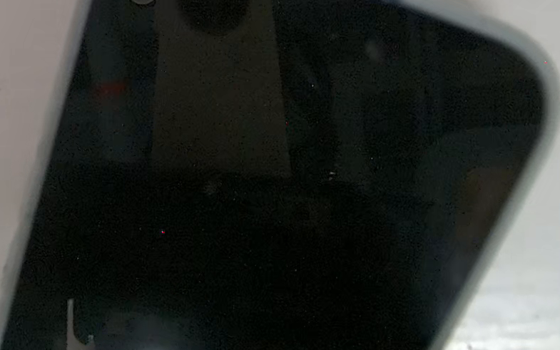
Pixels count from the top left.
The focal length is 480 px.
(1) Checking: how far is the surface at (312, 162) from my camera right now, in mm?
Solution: 78
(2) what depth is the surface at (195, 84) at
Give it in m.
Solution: 0.072
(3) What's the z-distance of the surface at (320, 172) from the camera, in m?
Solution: 0.079
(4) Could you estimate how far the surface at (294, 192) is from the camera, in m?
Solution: 0.079
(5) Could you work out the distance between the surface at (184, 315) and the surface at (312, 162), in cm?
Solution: 3.3
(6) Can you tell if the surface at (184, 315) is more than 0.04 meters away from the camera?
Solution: yes
